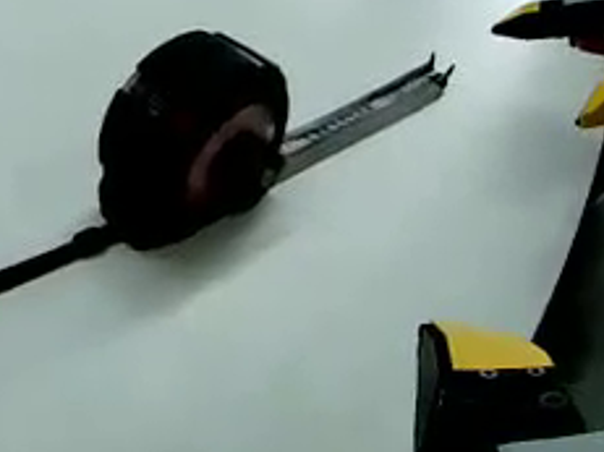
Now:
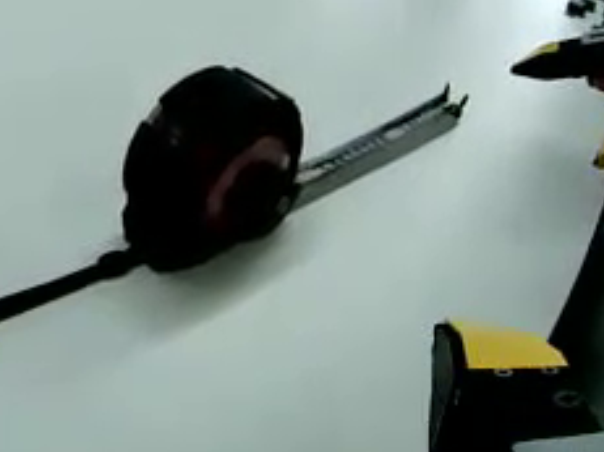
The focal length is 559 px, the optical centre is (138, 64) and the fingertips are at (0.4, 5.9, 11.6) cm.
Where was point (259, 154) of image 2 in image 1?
[243, 124]
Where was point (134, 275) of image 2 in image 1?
[112, 253]
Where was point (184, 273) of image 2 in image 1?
[164, 250]
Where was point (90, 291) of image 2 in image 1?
[66, 270]
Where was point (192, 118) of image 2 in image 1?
[172, 86]
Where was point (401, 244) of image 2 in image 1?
[387, 216]
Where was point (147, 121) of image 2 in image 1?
[124, 89]
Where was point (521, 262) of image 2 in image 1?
[509, 234]
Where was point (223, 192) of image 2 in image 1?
[206, 163]
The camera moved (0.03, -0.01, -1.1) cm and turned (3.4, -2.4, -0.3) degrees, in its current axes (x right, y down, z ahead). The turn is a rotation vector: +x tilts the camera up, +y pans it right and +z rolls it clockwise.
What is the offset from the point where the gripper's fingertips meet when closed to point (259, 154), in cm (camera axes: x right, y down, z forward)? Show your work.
Match in image 1: (243, 124)
Lens distortion: small
Corrected for the turn = (243, 124) rotated by (-3.4, 2.4, 0.3) degrees = (268, 159)
Shift in x = 268 − 259 = 9 px, too small to triangulate
Estimated depth ≈ 22.7 cm
Right of the camera ≈ 5.0 cm
Down from the camera ≈ 3.8 cm
From the fingertips = (right, down, depth) − fingertips = (5.0, 3.8, 22.7) − (0.4, 5.9, 11.6) = (4.6, -2.1, 11.1) cm
If I closed now, would that point be between the fingertips? no
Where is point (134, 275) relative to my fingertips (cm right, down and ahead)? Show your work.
Match in image 1: (112, 253)
Lens distortion: too large to triangulate
Estimated depth ≈ 23.7 cm
Right of the camera ≈ -0.2 cm
Down from the camera ≈ 9.4 cm
From the fingertips = (right, down, depth) − fingertips = (-0.2, 9.4, 23.7) − (0.4, 5.9, 11.6) = (-0.6, 3.5, 12.1) cm
If I closed now, would that point be between the fingertips? no
